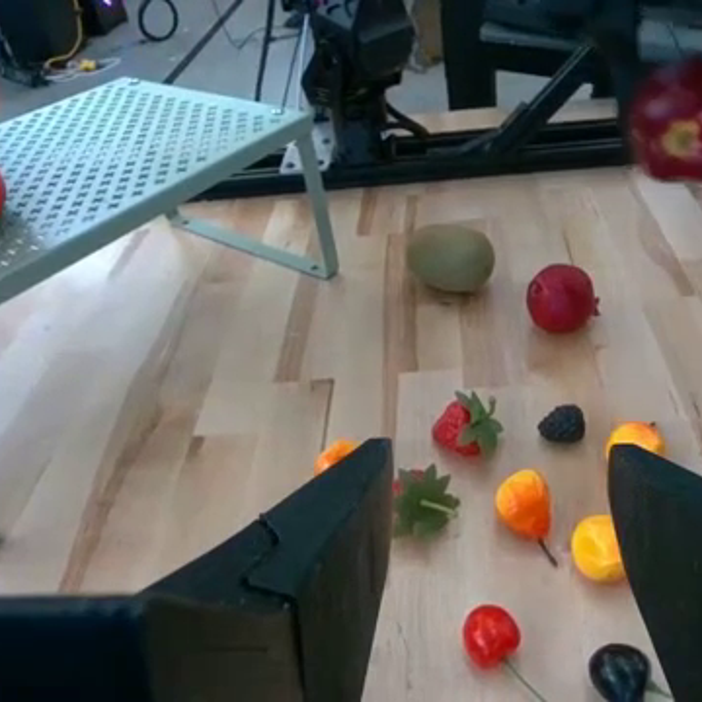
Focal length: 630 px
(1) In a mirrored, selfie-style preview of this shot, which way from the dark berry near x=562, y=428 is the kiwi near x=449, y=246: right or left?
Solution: right
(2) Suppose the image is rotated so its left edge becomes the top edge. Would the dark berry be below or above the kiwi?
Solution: below
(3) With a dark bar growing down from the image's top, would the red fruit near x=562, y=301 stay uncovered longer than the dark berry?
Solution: no
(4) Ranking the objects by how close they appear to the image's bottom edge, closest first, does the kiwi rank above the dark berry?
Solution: no
